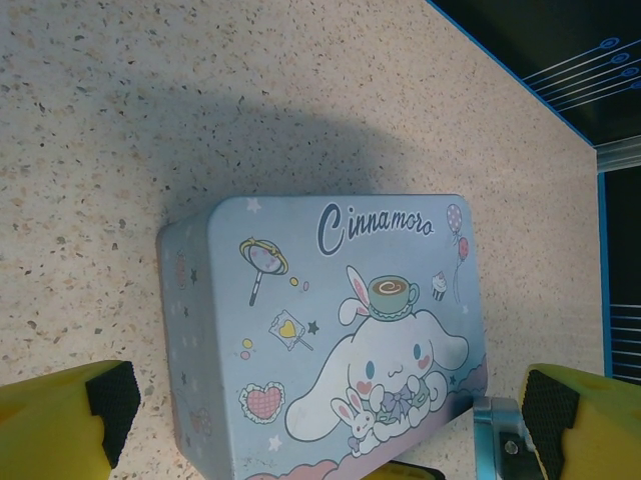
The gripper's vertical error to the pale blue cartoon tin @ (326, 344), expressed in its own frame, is 43 millimeters down.
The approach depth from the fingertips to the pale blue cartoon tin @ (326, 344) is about 61 millimeters.
